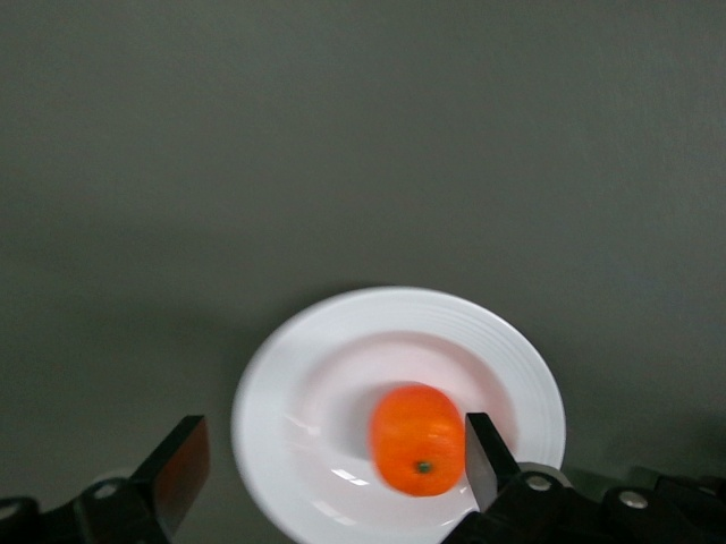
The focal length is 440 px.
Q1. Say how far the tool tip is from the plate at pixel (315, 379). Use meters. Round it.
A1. The distance separating the plate at pixel (315, 379) from the fingertips is 0.15m.

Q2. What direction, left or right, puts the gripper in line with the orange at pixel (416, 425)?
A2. The orange at pixel (416, 425) is positioned to the gripper's right.

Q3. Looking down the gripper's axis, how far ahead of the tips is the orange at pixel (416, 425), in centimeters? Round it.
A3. For the fingertips to be even with the orange at pixel (416, 425), the arm must advance 11cm.

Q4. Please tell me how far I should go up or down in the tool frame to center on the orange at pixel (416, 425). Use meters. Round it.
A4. For the arm to point straight at the orange at pixel (416, 425), its up/down shift in the end effector's frame is 0.04m down.

